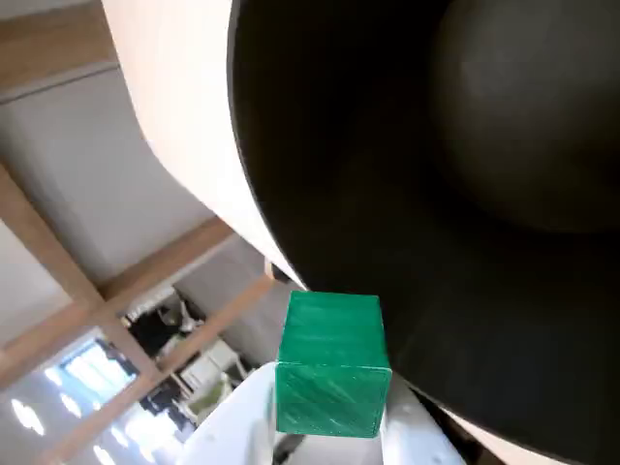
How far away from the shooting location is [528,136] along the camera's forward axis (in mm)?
126

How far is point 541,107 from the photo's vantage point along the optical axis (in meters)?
0.118

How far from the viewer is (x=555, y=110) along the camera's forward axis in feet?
0.380

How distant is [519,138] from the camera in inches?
5.03

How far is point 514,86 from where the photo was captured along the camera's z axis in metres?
0.120

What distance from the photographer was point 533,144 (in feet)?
0.414

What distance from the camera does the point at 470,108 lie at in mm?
133

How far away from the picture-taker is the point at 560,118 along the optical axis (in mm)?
116
